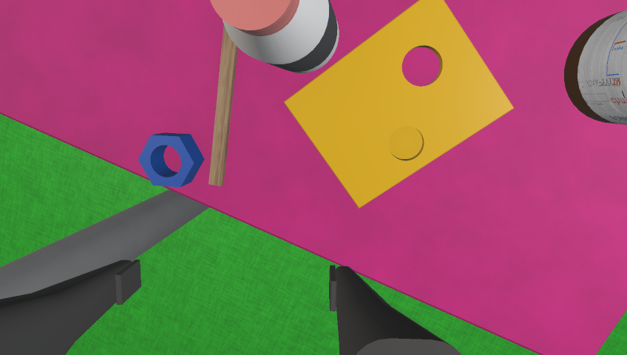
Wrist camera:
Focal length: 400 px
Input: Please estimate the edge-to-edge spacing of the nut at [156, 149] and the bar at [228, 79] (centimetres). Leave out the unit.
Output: 0.6
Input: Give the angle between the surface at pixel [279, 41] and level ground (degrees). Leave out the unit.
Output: 66
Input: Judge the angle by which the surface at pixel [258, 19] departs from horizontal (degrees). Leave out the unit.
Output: 0
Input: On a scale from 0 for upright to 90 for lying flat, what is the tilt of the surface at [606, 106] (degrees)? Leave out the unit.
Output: 0
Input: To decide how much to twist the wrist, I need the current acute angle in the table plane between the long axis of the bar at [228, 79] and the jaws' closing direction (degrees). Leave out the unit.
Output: 83
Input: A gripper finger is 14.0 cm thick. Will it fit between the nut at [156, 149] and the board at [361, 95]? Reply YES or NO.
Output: NO
